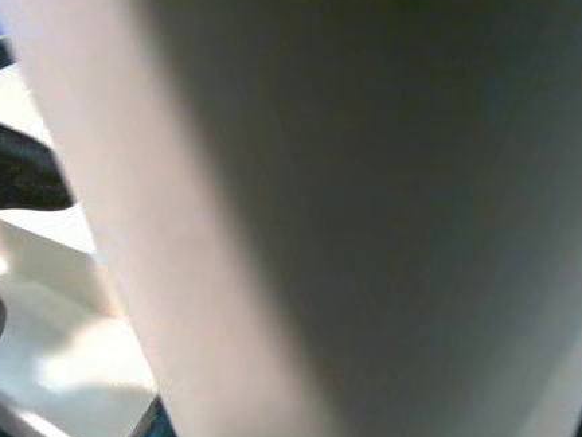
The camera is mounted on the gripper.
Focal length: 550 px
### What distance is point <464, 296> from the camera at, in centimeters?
Point <464, 296> sits about 5.0 cm away.

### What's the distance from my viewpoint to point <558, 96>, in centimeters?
4.4 cm from the camera.

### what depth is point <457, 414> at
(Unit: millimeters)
Point <457, 414> sits about 56 mm away.

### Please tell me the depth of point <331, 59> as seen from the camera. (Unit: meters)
It's 0.041 m away.

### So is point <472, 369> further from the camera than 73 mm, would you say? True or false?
false

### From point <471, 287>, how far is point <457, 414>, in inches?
They're about 0.6 in apart.

